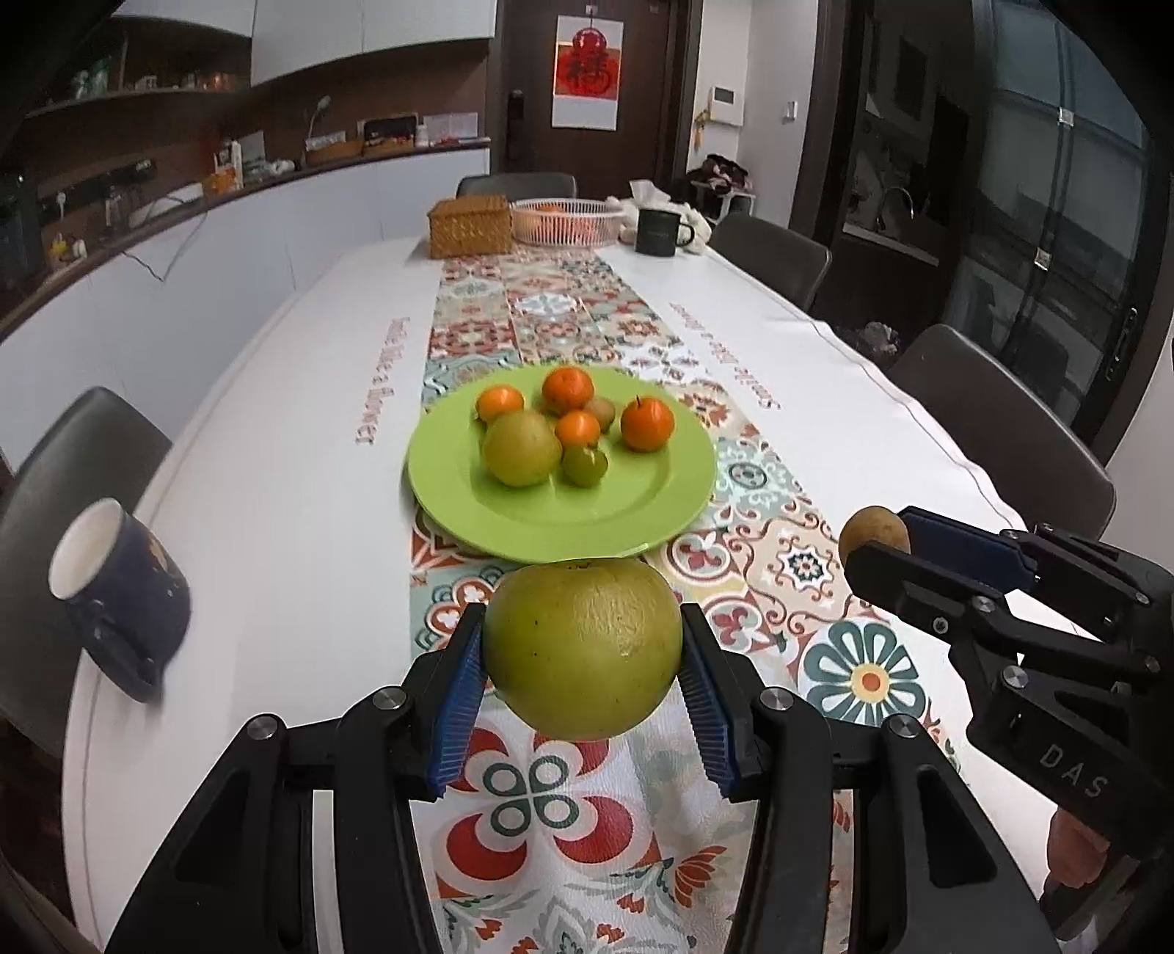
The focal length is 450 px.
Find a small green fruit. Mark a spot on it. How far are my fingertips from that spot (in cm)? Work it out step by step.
Where the fingertips would meet: pixel (581, 616), depth ≈ 13.1 cm
Small green fruit: pixel (585, 465), depth ≈ 29.4 cm
Ahead = object depth - fingertip depth = 29.4 - 13.1 = 16.3 cm
Right of the fingertips ≈ 0.3 cm
Down from the fingertips ≈ -5.6 cm
Distance = sqrt(ahead^2 + right^2 + down^2) = sqrt(16.3^2 + 0.3^2 + (-5.6)^2) = 17.2 cm
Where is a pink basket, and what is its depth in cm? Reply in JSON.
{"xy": [567, 219], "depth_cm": 75.7}
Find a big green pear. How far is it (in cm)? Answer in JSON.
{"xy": [519, 448], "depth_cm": 27.5}
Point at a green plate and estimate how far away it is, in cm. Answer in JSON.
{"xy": [661, 489], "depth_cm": 30.1}
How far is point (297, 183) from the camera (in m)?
1.207
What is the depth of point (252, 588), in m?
0.231
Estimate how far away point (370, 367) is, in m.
0.429
